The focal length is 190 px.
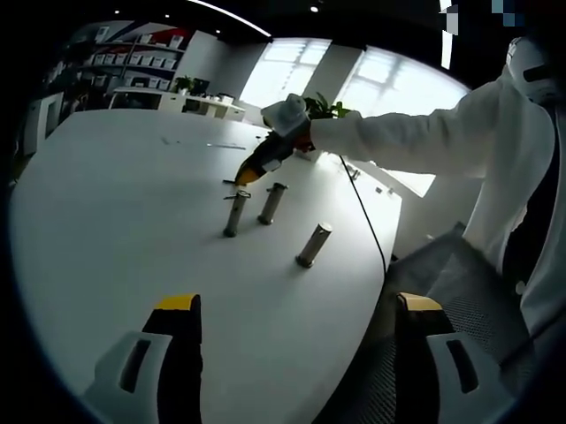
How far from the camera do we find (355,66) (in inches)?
82.35

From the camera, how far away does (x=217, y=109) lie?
2.803 meters

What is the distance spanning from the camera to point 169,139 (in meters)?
0.415

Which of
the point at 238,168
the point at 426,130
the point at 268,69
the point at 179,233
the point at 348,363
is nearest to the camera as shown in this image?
the point at 348,363

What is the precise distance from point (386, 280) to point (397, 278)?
2.4 cm

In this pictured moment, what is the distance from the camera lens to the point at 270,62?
2.984m

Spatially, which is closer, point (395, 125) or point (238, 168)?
point (395, 125)

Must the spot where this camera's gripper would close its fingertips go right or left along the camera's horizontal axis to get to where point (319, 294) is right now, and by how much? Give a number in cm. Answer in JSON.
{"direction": "right", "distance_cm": 2.7}

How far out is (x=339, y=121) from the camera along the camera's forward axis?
0.988ft

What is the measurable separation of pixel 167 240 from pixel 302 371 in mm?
196

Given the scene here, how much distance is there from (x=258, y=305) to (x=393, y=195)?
5.516ft

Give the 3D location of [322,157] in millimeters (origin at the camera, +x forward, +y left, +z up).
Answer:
(1288, -194, 417)

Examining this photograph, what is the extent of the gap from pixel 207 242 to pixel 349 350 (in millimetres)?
208

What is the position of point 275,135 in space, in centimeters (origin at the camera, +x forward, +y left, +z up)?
(34.6, 3.9, 15.9)

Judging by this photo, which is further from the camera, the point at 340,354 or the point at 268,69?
the point at 268,69

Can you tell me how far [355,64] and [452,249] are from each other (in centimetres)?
306.5

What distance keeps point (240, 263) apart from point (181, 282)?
2.96 inches

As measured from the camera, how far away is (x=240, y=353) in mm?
121

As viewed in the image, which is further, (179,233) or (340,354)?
(179,233)

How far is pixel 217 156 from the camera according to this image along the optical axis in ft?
1.478

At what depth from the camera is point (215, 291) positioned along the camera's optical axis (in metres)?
0.162

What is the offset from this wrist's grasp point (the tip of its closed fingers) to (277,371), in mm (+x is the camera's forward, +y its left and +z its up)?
(3, 19, -74)

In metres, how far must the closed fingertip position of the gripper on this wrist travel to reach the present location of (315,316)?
0.093

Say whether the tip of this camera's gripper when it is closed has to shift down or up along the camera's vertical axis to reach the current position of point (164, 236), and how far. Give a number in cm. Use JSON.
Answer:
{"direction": "up", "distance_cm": 3.5}

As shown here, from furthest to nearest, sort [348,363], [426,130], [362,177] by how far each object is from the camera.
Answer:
[362,177] → [426,130] → [348,363]

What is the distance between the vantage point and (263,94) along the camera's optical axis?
319.2cm

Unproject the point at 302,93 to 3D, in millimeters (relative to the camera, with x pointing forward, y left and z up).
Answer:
(2651, -129, 2053)
